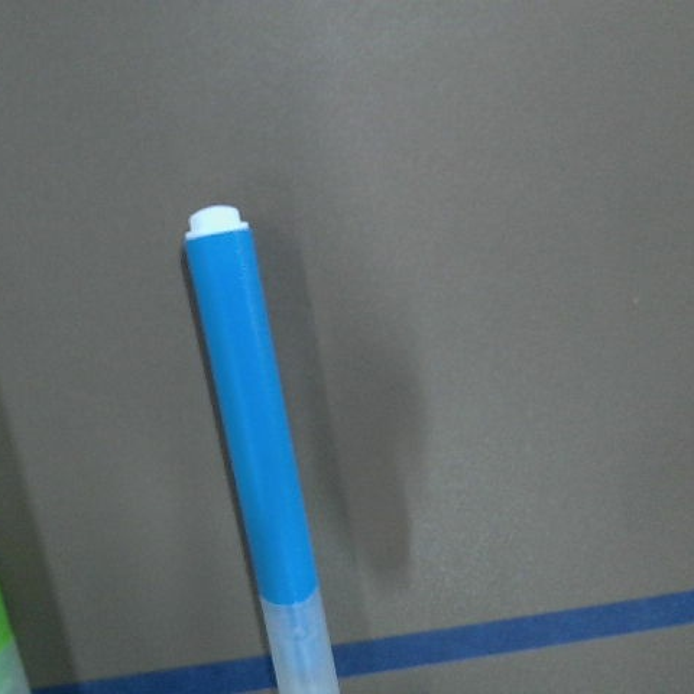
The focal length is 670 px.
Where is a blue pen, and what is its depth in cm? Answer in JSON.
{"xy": [220, 245], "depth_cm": 15.2}
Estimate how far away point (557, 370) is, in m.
0.176
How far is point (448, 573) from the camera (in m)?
0.181
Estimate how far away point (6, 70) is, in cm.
15.8
